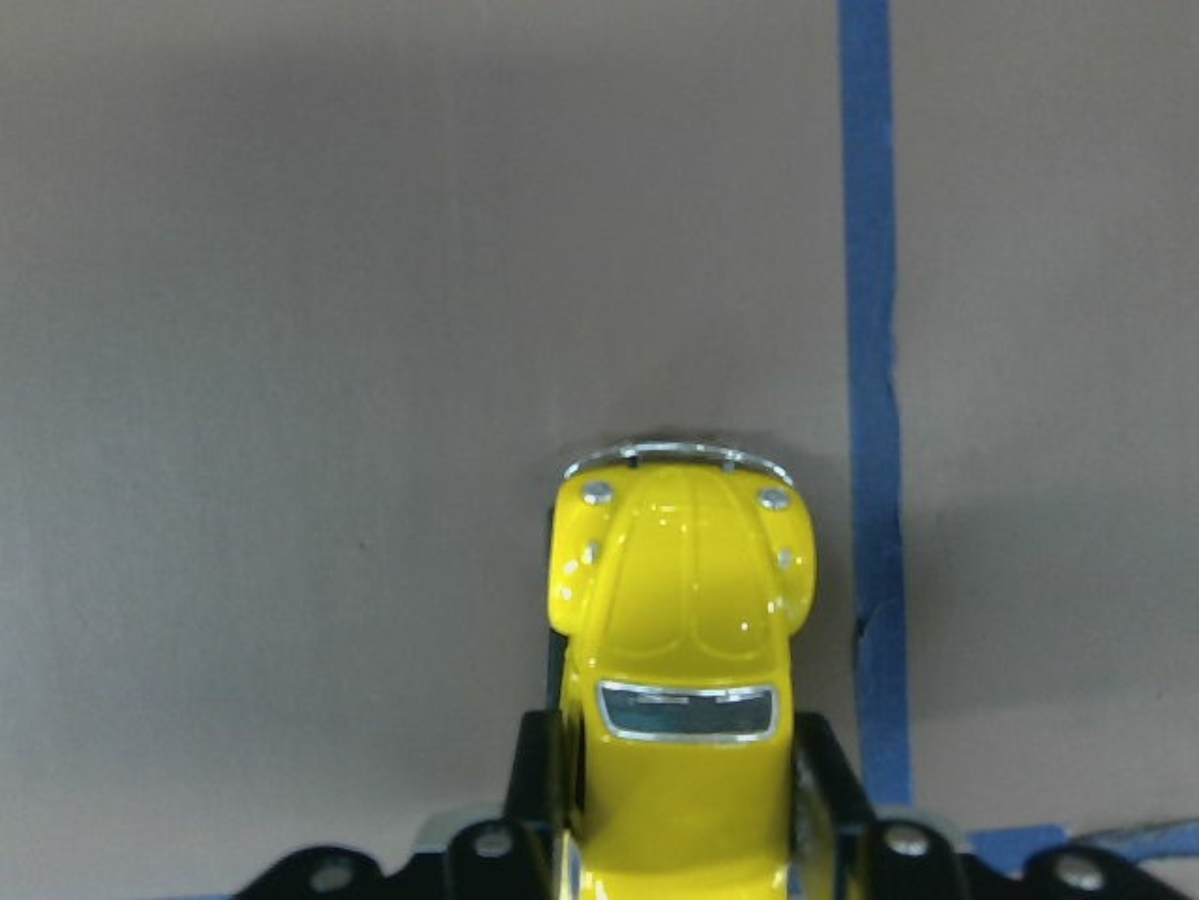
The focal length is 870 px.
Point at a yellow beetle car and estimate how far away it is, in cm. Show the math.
Position in the image: (680, 548)
Opposite edges: (562, 671), (789, 671)
Size in the image = 789 - 562 = 227 px
Actual size ≈ 3.9 cm
Depth = focal length × actual size / size in the image = 870 × 3.9 / 227 = 14.9 cm
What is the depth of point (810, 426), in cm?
17.3
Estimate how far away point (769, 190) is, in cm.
16.9
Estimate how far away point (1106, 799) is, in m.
0.183
